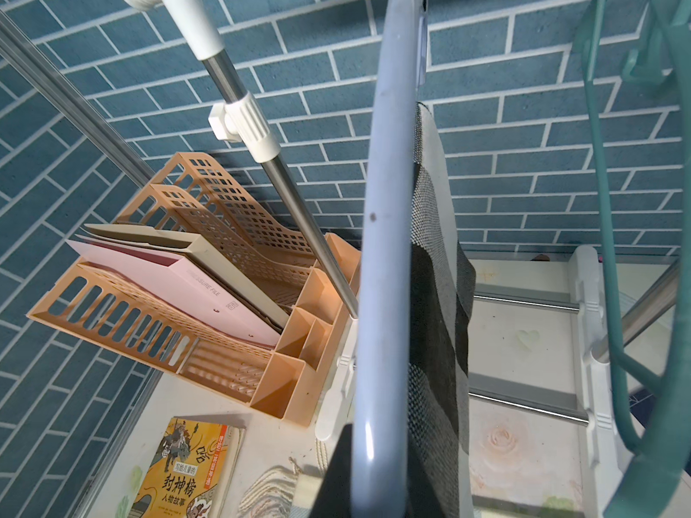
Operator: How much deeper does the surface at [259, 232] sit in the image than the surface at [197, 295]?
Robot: 28.4 cm
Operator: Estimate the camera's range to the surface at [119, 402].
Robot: 65.3 cm
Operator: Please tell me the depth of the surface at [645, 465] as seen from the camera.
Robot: 10.0 cm
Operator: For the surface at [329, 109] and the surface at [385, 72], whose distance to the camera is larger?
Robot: the surface at [329, 109]
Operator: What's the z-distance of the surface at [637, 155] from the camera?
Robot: 37.4 cm
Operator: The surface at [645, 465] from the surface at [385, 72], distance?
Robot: 16.0 cm
